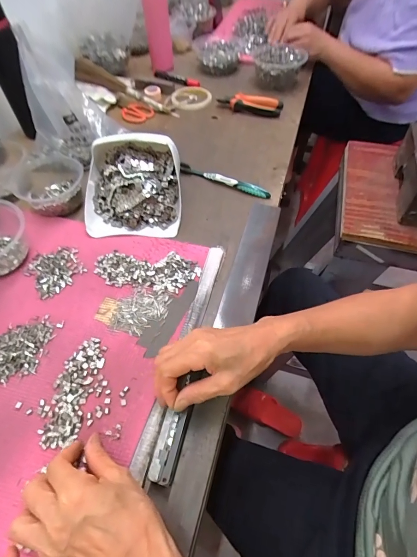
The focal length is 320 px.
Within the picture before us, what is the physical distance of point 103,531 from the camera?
9.44 inches

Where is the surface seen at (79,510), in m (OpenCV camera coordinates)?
(-0.099, 0.178, 0.242)

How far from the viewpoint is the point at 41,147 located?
24.15 inches

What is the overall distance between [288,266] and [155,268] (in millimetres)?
740

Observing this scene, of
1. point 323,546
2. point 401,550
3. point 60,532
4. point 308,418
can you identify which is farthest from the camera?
point 308,418

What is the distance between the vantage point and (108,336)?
399 mm

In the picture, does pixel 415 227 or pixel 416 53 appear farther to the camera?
pixel 416 53

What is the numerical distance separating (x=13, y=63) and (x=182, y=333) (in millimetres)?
539

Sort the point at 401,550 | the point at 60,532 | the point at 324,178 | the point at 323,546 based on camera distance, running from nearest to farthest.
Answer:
the point at 60,532 < the point at 401,550 < the point at 323,546 < the point at 324,178

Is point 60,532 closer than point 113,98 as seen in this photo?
Yes

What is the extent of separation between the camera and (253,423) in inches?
38.84

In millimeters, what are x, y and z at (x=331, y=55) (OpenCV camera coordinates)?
(322, -583, 825)

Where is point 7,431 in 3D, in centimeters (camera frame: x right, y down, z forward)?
(-21.5, 16.3, 33.7)

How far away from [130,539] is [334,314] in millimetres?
279

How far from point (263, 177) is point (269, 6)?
3.429 ft

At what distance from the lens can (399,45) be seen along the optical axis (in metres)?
0.793

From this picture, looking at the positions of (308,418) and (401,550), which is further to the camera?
(308,418)

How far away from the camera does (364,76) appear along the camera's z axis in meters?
0.851

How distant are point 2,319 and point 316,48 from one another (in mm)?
964

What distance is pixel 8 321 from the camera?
416 mm

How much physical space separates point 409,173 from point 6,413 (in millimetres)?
690

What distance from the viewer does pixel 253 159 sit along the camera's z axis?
2.024 ft

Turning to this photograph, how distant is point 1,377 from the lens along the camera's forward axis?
368 millimetres
